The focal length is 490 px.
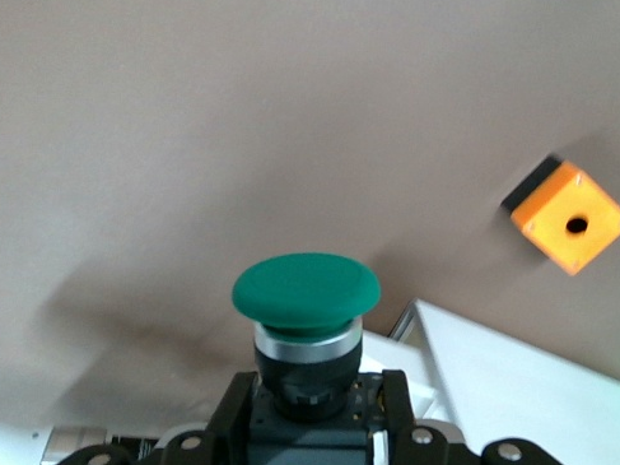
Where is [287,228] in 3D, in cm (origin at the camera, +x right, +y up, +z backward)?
(-2.3, 0.4, -51.5)

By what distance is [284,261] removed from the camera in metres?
0.140

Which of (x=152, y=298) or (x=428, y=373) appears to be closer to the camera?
(x=428, y=373)

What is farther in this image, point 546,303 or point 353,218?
point 546,303

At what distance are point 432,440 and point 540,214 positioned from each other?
1.216ft

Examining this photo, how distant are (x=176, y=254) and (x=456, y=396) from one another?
0.313m

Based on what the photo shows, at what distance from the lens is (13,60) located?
453 millimetres

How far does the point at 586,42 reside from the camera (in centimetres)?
42.2

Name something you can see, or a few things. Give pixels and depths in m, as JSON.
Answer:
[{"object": "button", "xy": [304, 291], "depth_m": 0.126}]

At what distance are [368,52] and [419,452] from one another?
0.390 meters

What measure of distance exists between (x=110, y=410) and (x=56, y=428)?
4.42 inches

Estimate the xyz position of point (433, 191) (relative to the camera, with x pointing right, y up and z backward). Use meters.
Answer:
(0.126, 0.041, -0.491)

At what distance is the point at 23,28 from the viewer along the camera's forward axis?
44.1cm

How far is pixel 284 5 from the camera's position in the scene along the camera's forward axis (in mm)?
422

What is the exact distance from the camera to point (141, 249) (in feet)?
1.745

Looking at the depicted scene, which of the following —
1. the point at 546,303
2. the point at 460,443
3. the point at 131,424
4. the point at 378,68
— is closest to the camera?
the point at 460,443

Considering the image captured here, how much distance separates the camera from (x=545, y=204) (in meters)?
0.428

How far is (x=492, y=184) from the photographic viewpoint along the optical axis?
485mm
